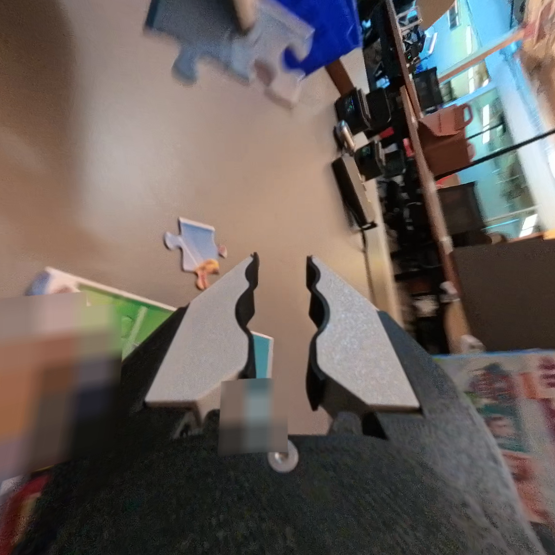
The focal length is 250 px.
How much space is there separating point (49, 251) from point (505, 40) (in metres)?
7.33

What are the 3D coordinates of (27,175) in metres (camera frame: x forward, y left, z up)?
(0.127, 0.121, 0.049)

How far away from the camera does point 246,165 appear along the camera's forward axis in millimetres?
261

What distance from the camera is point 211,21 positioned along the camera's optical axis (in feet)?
0.36

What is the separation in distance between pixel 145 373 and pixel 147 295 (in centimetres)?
10.0

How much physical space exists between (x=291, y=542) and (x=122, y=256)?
0.16 m

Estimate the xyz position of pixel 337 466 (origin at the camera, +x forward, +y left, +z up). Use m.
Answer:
(0.048, -0.011, -0.036)

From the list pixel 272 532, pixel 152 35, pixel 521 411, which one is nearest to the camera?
pixel 272 532

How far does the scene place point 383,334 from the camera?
8.2 centimetres

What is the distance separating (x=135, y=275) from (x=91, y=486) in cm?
12.6

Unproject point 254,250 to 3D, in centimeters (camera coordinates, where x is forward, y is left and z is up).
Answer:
(24.5, 2.2, 2.6)

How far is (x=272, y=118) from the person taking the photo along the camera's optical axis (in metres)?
0.32

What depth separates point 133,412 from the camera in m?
0.06

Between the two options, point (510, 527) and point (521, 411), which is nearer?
point (510, 527)

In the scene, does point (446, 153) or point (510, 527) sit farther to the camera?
point (446, 153)

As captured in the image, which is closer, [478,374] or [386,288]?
[478,374]

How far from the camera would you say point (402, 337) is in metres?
0.08

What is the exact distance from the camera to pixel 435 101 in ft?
8.18

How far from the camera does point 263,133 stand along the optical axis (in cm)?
29.8

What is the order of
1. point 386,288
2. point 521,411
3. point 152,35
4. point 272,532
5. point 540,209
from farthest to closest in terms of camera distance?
point 540,209 → point 386,288 → point 521,411 → point 152,35 → point 272,532

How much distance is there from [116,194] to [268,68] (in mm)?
290

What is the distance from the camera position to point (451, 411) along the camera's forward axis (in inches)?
2.38

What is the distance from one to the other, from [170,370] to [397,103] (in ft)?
8.96
